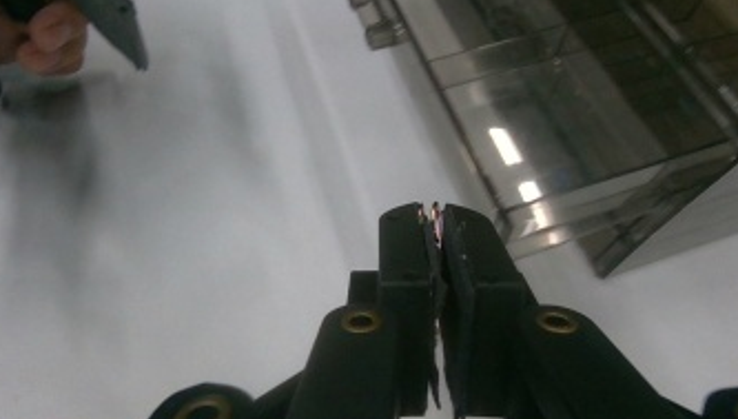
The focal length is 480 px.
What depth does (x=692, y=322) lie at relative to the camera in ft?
0.724

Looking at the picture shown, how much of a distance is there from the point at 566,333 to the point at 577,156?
0.182m

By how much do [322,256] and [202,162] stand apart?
87 mm

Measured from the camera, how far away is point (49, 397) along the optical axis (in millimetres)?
207

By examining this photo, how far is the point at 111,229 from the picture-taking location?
247mm

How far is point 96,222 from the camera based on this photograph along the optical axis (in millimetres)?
248

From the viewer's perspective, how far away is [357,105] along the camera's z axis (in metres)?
0.286

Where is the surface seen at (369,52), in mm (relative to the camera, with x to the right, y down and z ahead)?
(0, -100, 308)

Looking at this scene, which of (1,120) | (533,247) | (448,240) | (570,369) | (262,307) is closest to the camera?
(570,369)

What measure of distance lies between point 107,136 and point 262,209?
0.103 m

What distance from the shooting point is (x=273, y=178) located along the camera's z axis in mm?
261

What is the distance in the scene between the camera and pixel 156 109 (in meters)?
0.284

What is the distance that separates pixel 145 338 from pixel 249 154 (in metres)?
0.108

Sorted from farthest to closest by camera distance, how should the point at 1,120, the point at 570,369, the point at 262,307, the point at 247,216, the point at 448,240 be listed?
1. the point at 1,120
2. the point at 247,216
3. the point at 262,307
4. the point at 448,240
5. the point at 570,369

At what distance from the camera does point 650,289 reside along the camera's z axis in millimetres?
229

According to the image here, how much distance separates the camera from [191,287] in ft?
0.758

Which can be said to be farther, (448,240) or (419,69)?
(419,69)

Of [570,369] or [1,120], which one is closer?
[570,369]

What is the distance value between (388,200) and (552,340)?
192 mm

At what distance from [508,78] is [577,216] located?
5.32 inches

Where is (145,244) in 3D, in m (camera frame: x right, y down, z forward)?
(-0.111, 0.018, 0.242)

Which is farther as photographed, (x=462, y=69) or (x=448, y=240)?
(x=462, y=69)

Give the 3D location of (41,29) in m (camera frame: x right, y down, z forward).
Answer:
(-0.134, -0.073, 0.202)
